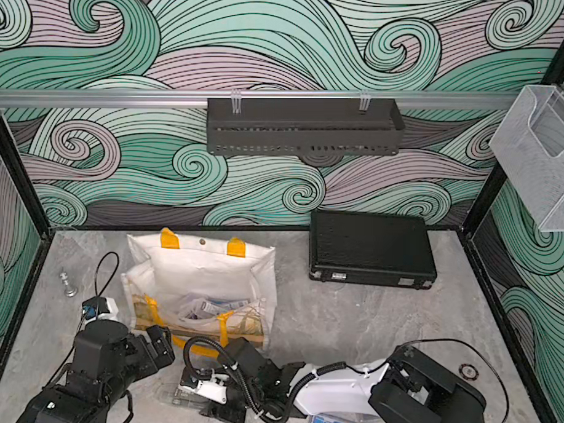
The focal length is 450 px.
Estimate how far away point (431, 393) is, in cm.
54.8
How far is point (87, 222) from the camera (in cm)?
126.9
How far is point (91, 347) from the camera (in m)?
0.56
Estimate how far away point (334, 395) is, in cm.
59.5
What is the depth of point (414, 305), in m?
1.08
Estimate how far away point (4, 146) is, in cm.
105.2
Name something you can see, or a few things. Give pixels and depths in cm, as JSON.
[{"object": "small silver bolt", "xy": [70, 292], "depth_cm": 108.5}]
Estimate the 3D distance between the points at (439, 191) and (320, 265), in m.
0.42
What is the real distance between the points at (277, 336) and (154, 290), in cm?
29.8
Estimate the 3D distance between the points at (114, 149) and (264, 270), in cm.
49.8
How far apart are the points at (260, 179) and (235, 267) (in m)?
0.33
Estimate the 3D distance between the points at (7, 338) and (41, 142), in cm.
47.8
